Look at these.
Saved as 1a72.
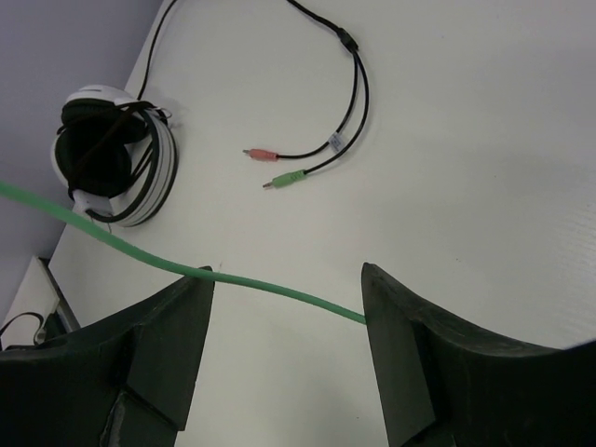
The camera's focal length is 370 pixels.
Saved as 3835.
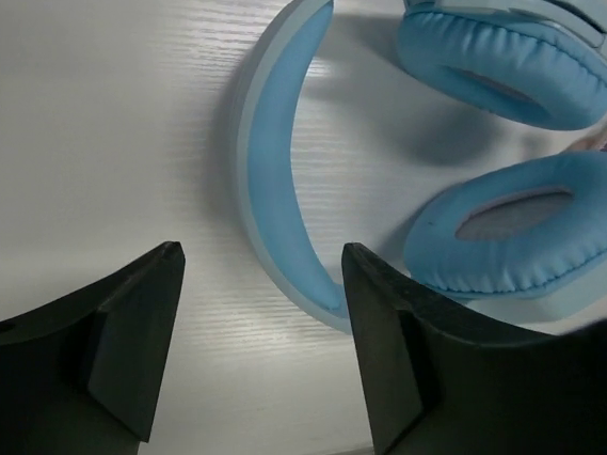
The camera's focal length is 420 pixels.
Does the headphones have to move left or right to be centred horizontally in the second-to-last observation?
right
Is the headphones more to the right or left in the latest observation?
right
